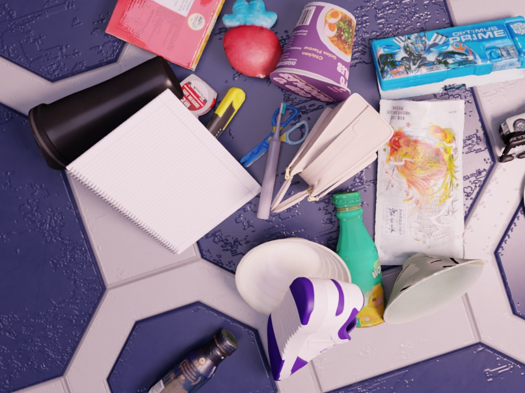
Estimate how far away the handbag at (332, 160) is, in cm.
86.7
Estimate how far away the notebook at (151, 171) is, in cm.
88.1
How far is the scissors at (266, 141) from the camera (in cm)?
95.6
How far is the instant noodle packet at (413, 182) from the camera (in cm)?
94.6
